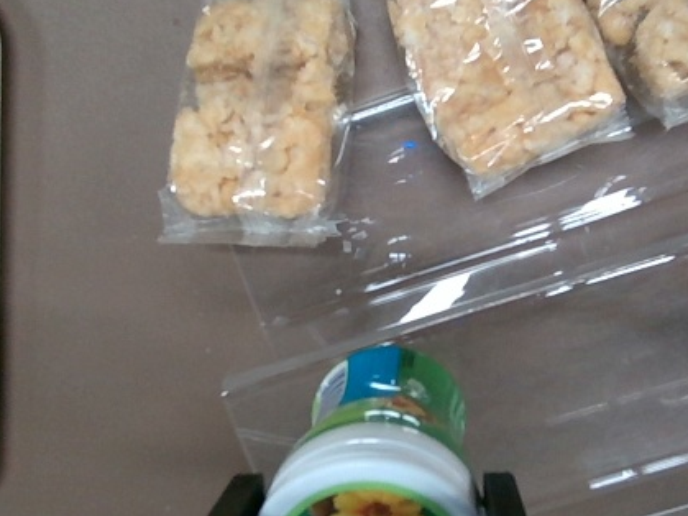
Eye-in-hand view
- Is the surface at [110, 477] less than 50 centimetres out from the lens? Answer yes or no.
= yes
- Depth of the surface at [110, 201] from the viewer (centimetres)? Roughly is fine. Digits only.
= 31
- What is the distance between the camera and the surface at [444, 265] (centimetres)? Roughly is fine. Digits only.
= 29
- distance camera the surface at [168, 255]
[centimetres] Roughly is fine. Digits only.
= 31
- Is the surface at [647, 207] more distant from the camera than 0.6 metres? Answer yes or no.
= no
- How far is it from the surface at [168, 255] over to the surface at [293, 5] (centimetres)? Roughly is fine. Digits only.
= 13
